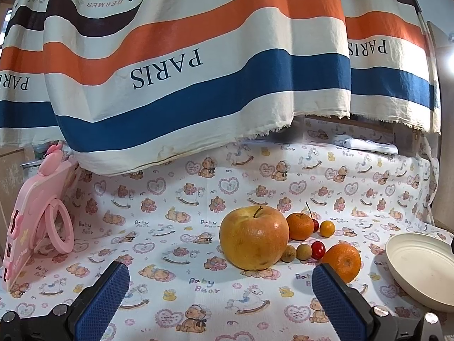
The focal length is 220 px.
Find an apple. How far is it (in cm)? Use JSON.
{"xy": [254, 235], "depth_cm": 24.2}
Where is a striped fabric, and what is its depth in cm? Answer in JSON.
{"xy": [145, 66], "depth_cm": 29.1}
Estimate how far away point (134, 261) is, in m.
0.283
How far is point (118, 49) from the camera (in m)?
0.279
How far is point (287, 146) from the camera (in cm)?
38.1
